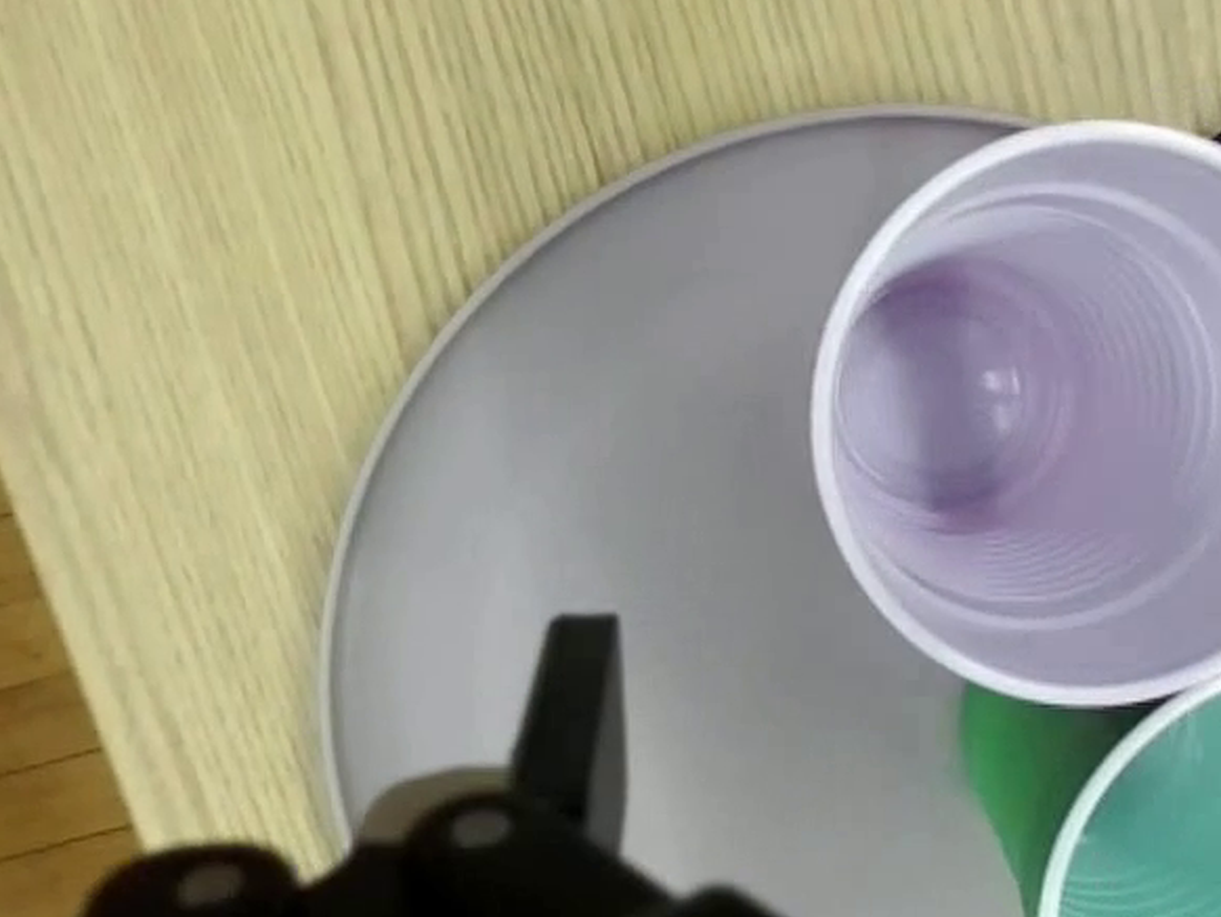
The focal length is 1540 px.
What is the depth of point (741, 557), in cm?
36.4
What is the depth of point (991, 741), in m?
0.342
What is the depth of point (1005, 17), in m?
0.355
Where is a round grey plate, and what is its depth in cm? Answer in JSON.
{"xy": [590, 462], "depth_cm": 35.6}
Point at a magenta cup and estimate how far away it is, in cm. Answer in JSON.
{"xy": [1094, 393], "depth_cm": 34.4}
